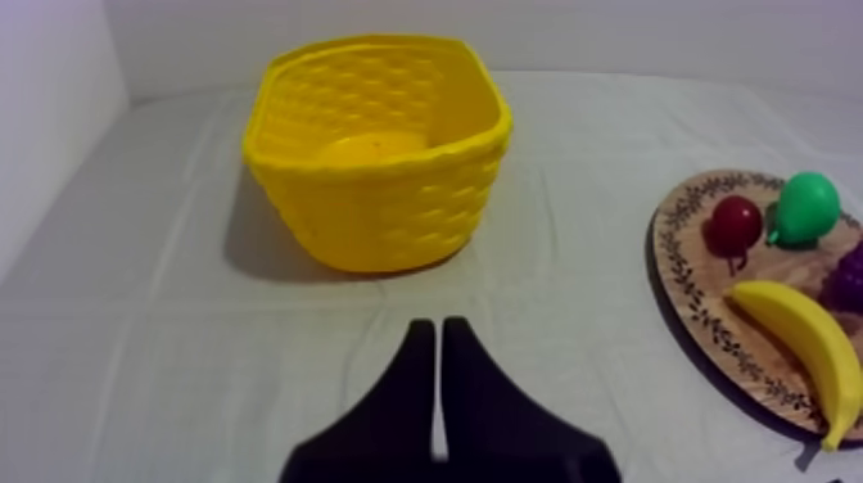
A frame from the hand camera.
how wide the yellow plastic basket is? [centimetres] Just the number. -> 17.8
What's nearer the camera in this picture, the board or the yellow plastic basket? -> board
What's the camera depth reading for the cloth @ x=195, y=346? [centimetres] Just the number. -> 33.9
